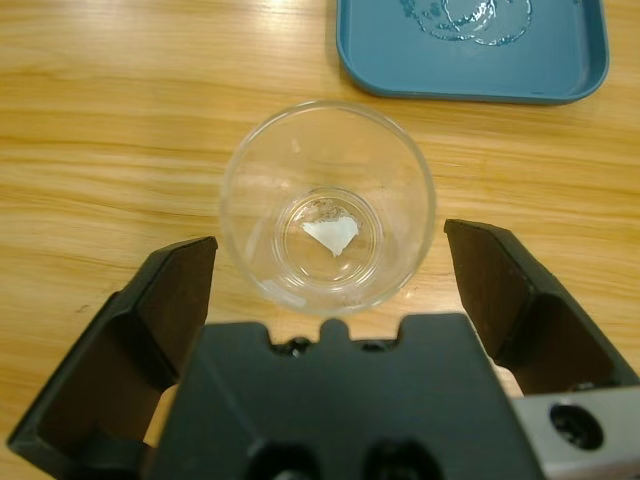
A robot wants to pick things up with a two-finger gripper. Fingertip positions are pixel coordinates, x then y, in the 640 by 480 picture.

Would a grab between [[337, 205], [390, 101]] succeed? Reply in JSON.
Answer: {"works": true}

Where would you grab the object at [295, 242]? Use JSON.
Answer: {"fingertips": [[221, 176], [424, 147]]}

